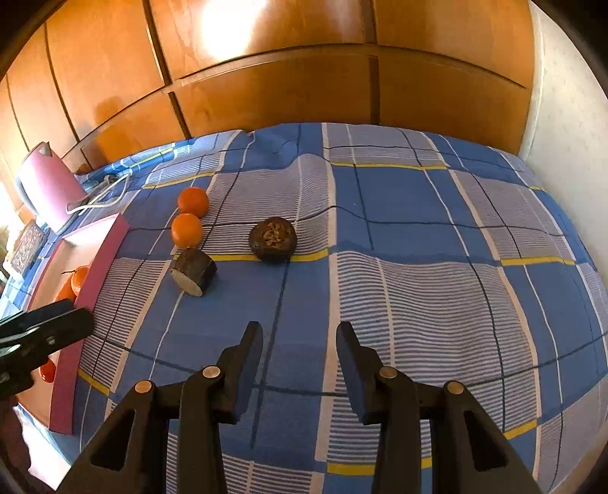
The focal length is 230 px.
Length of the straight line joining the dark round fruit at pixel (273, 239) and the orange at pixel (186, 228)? I get 9.5 cm.
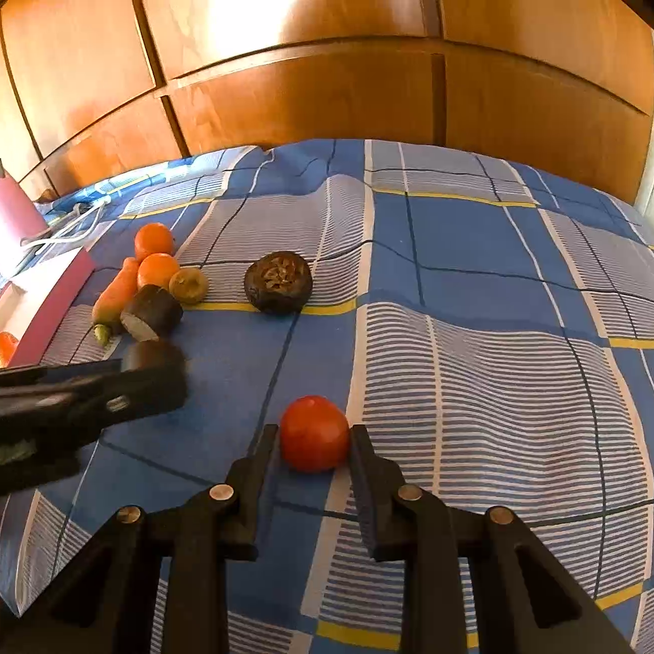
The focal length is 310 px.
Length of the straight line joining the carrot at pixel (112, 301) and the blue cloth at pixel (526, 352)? I get 26.4 cm.
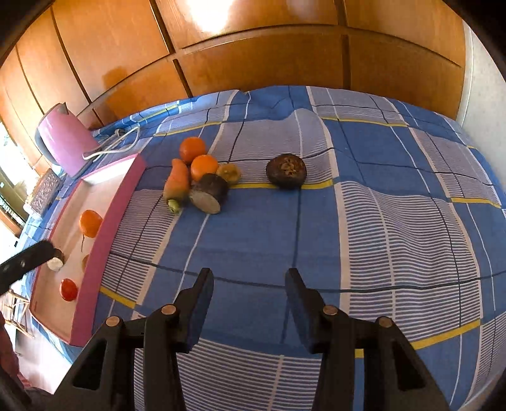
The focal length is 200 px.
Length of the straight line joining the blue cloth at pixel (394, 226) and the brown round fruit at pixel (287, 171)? I get 11.7 cm.
